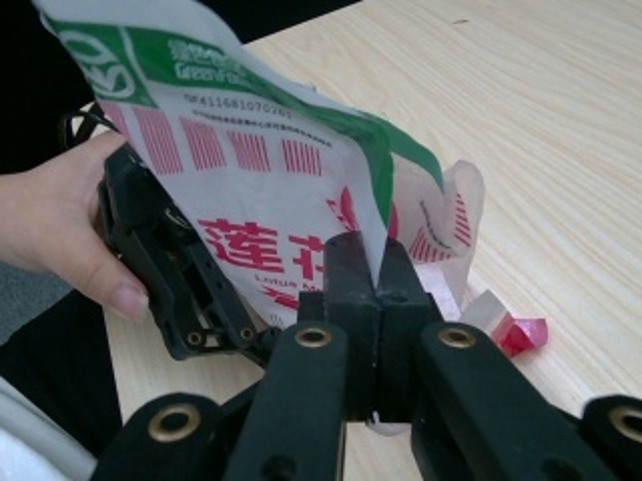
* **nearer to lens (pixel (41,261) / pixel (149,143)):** Pixel (149,143)
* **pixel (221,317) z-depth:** 0.180 m
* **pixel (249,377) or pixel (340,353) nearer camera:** Pixel (340,353)
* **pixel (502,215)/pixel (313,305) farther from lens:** Pixel (502,215)
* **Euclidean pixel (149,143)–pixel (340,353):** 0.090 m
